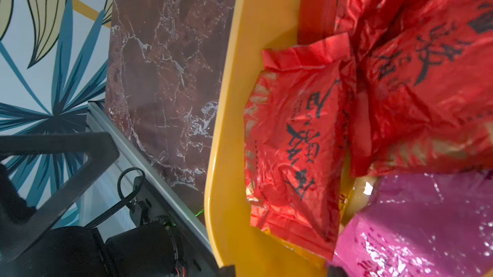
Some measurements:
Were the photo reflected across its vertical midline, where would the pink bag at (438, 226) end up, right or left?
(A) right
(B) left

(B)

To get the pink bag at (438, 226) out of the picture by the longest sideways route, do I slide it left or right?
(A) right
(B) left

(B)

